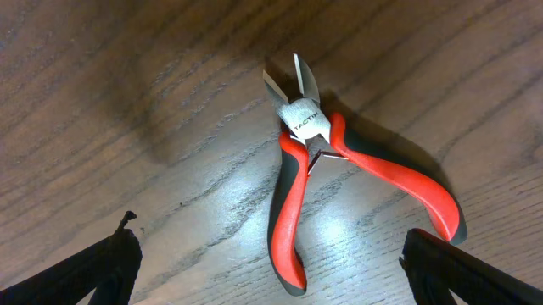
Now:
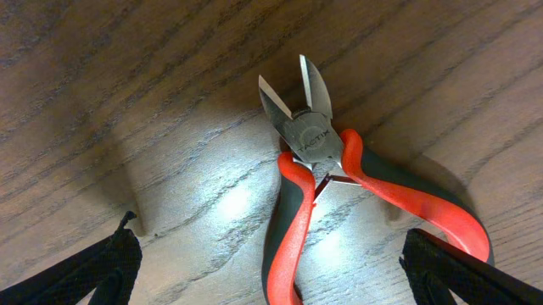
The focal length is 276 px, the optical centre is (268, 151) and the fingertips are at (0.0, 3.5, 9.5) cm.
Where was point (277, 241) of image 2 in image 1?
[278, 210]
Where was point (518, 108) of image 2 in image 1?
[478, 96]
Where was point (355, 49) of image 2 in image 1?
[338, 49]
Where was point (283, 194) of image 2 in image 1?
[283, 167]
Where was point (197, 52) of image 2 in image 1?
[215, 54]
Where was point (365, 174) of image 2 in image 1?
[348, 147]
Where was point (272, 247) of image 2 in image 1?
[275, 214]
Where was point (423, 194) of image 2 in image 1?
[402, 167]
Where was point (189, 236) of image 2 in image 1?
[208, 205]
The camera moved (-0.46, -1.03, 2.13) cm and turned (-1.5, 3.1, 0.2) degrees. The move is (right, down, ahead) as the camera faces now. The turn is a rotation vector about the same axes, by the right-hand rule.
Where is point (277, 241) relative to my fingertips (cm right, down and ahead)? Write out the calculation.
In image 1: (278, 210)
Lens distortion: small
With the camera's turn undone = (278, 210) rotated by (1.5, -3.1, -0.2) degrees = (263, 202)
Parallax in y = 202 - 241 = -39 px
Pixels from centre = 202 - 151 = 51 px
Depth = (focal length * move down - pixels from centre * move ahead) / parallax = (276 * (-1.03) - 51 * 2.13) / (-39) = (-284.28 - 108.63) / (-39) = -392.91 / (-39) = 10.1 cm
Right of the camera = (x - centre x) * depth / focal length = (277 - 268) * 10.1 / 276 = 0.3 cm
Down from the camera = (y - centre y) * depth / focal length = (241 - 151) * 10.1 / 276 = 3.3 cm
Offset = (right, down, depth) - fingertips = (0.3, 3.3, 10.1) - (0.0, 3.5, 9.5) = (0.3, -0.2, 0.6) cm
Would the fingertips close on that exact spot? maybe
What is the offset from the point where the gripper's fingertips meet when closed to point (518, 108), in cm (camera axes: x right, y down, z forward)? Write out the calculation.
In image 1: (478, 96)
Lens distortion: small
With the camera's turn undone = (478, 96) rotated by (1.5, -3.1, -0.2) degrees = (456, 90)
Parallax in x = 456 - 518 = -62 px
Pixels from centre = 456 - 268 = 188 px
Depth = (focal length * move right - pixels from centre * move ahead) / parallax = (276 * (-0.46) - 188 * 2.13) / (-62) = (-126.96 - 400.44) / (-62) = -527.4 / (-62) = 8.5 cm
Right of the camera = (x - centre x) * depth / focal length = (518 - 268) * 8.5 / 276 = 7.7 cm
Down from the camera = (y - centre y) * depth / focal length = (108 - 151) * 8.5 / 276 = -1.3 cm
Offset = (right, down, depth) - fingertips = (7.7, -1.3, 8.5) - (0.0, 3.5, 9.5) = (7.7, -4.8, -1.0) cm
Would the fingertips close on that exact spot? no
